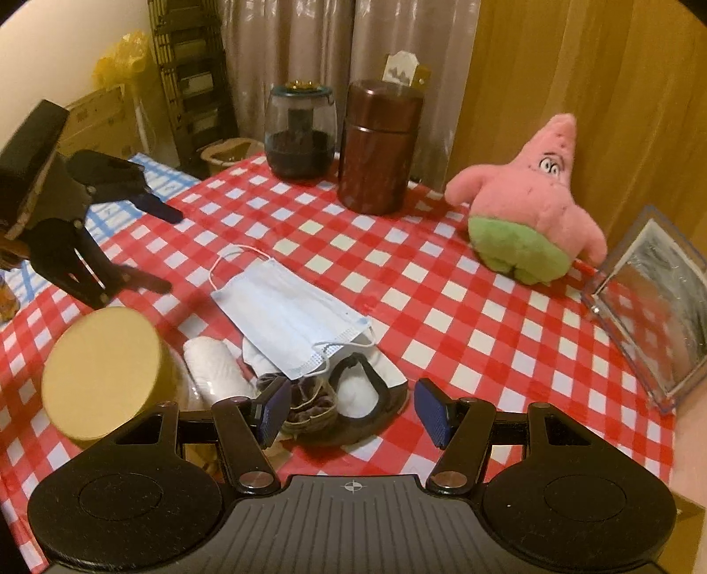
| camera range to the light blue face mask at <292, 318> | 0.301 metres. |
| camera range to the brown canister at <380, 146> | 0.410 metres. |
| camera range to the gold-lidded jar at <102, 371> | 0.138 metres. |
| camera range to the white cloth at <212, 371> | 0.250 metres. |
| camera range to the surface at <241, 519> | 0.049 metres. |
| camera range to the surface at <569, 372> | 0.315 metres. |
